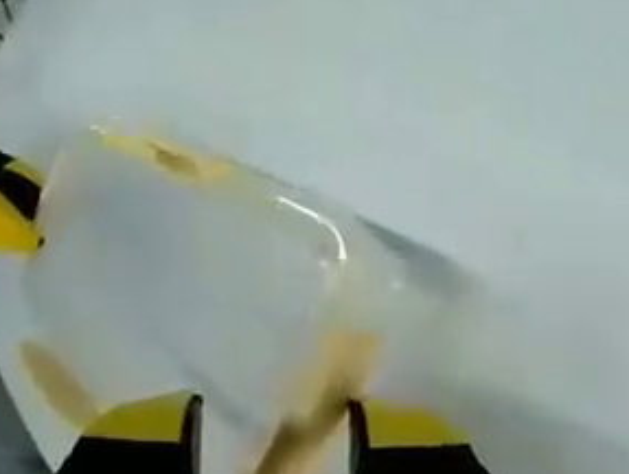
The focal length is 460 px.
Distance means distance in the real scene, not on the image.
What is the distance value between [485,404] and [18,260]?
0.396m

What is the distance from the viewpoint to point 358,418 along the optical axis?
0.106 m

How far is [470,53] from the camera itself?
184mm

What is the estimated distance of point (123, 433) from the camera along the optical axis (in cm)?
8.3

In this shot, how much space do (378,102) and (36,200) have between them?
0.603ft

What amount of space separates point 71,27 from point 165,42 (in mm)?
203

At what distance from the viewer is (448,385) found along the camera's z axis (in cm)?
16.7

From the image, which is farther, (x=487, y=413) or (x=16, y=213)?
(x=16, y=213)

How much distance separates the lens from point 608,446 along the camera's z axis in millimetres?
130

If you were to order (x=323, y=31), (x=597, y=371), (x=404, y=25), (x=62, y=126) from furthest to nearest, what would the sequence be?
(x=62, y=126) > (x=323, y=31) > (x=404, y=25) > (x=597, y=371)

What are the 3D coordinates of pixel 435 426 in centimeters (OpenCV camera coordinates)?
(2.8, 4.4, 9.9)

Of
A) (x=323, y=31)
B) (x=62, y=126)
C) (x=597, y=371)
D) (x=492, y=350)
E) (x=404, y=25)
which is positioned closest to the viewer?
(x=597, y=371)

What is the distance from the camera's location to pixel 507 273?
0.164 meters

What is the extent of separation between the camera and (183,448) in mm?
81

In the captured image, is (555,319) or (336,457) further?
(336,457)

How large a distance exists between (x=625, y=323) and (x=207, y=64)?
0.866 feet

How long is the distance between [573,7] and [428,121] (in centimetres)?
8.5

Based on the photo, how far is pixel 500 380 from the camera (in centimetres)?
15.7

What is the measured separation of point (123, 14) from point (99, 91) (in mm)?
77

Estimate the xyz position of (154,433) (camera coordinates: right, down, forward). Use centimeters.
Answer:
(-3.1, 4.1, 8.5)

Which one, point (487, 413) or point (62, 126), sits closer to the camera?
point (487, 413)

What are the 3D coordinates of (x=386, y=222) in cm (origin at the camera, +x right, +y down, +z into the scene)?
(3.0, -0.6, 19.3)

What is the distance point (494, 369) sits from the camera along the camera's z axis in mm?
159
